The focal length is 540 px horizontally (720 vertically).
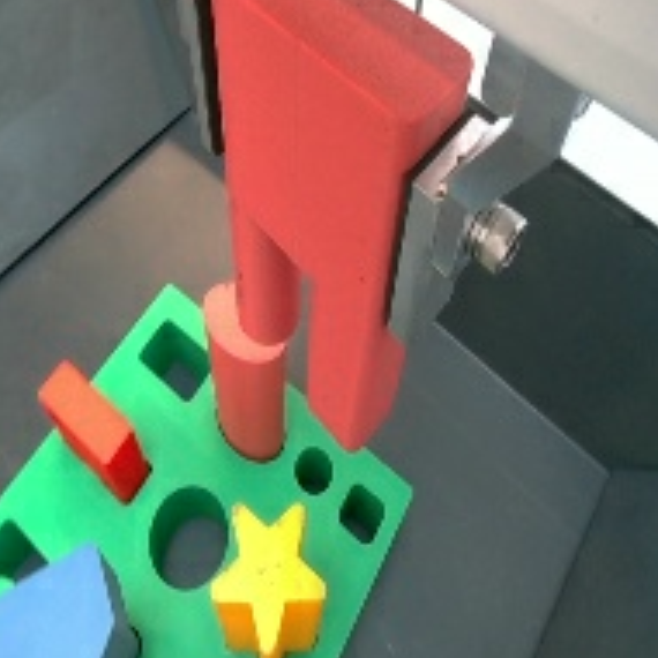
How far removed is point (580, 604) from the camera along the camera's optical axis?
1.290ft

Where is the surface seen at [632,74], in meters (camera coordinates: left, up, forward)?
(-0.036, 0.023, 0.065)

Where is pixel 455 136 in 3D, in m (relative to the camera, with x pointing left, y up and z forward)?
(-0.025, 0.029, 0.109)

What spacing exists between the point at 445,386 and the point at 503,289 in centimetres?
8.0

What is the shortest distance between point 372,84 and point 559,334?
0.371 m

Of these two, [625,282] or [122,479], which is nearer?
[122,479]

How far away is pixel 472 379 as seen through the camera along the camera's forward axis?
48.3cm

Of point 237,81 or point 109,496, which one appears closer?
point 237,81

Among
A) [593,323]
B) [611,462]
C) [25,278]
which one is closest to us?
[593,323]

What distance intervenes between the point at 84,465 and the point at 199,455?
80 mm

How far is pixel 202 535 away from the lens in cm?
40.0

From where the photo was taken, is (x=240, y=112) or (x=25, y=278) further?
(x=25, y=278)

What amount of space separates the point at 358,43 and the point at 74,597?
0.225 metres

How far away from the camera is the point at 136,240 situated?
0.514 metres

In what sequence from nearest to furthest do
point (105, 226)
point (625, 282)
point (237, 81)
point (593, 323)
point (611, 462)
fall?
point (237, 81) → point (625, 282) → point (593, 323) → point (611, 462) → point (105, 226)

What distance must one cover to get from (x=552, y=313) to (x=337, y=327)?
1.068 ft

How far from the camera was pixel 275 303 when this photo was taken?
0.183 metres

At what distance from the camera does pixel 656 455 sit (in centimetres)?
42.4

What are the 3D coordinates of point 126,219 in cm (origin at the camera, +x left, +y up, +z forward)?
(20.2, 8.2, 52.4)

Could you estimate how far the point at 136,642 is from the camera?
12.75 inches

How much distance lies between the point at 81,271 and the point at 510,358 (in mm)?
393

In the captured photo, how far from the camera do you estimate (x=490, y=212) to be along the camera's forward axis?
108 millimetres

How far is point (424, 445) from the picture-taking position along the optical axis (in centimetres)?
45.3
